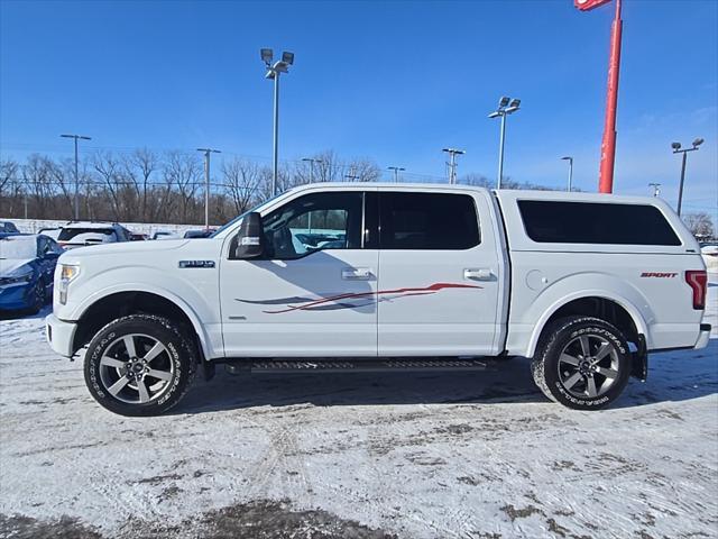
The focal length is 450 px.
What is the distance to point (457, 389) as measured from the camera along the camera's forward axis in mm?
4828

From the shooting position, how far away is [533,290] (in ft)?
13.6

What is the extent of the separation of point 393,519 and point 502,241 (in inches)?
100

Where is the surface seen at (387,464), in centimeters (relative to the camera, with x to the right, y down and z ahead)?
(21, 140, 323)

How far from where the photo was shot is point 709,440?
376 centimetres

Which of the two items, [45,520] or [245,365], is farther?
[245,365]

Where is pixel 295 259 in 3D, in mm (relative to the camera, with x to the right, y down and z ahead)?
(-553, -83, 3904)

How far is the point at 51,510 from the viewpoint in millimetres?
2648

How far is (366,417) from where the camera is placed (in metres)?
4.04

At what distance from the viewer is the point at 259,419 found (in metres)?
3.94

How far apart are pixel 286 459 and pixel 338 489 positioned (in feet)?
1.75

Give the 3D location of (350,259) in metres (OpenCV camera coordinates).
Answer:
(-0.07, -0.08, 3.93)

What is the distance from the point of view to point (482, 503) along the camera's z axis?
9.14 ft

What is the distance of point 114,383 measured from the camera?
12.8ft

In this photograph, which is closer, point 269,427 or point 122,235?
point 269,427

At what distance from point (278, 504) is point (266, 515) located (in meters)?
0.12

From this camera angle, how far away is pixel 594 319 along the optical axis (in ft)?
13.9

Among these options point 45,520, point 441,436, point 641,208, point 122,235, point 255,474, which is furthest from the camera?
point 122,235

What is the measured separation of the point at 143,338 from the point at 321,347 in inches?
62.2

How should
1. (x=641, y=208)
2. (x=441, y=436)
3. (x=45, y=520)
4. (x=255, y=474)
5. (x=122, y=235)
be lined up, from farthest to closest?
(x=122, y=235) → (x=641, y=208) → (x=441, y=436) → (x=255, y=474) → (x=45, y=520)

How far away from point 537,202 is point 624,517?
107 inches

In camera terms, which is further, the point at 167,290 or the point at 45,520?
the point at 167,290

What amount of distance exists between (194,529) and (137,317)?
2.03 meters
